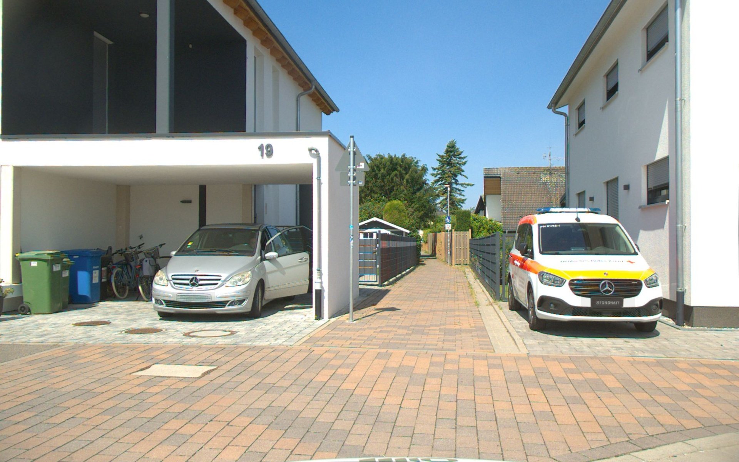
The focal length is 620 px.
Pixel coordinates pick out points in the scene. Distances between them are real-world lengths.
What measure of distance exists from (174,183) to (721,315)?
1139cm

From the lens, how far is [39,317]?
1079 cm

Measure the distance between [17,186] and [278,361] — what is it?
7165mm

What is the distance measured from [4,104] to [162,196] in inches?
178

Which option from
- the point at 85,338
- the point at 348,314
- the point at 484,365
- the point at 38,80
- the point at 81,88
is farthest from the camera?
the point at 81,88

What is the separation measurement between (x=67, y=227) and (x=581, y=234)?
34.8 feet

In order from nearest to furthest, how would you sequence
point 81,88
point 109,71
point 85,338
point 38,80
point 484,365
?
point 484,365 → point 85,338 → point 38,80 → point 81,88 → point 109,71

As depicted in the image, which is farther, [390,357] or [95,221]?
[95,221]

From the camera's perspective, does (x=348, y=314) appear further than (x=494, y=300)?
No

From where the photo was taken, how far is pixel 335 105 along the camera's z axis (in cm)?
2413

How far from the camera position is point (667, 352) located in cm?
741

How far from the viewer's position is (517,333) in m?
8.87

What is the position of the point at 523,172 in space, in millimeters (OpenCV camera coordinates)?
(14403, -5079, 60375)

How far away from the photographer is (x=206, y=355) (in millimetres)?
7337

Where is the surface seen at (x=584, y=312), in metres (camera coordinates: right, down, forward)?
(2.92, 1.14, 8.68)

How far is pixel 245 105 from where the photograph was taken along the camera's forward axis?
49.4ft

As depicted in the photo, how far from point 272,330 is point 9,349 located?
11.1ft

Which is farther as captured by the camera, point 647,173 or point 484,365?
point 647,173

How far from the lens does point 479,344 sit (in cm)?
814

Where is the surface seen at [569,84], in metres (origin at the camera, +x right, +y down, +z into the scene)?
(5.81, -4.08, 18.62)

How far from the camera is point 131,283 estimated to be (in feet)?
45.6

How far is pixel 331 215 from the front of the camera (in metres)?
10.9

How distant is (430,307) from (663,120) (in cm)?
548
